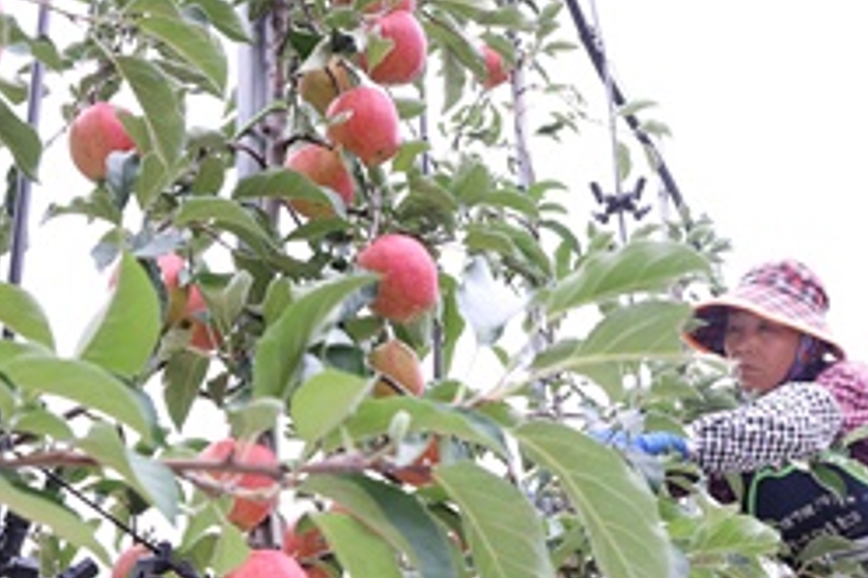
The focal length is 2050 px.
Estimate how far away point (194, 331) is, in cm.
277.4
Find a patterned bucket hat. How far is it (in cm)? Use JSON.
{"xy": [768, 303], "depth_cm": 407.9}
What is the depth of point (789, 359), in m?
4.05
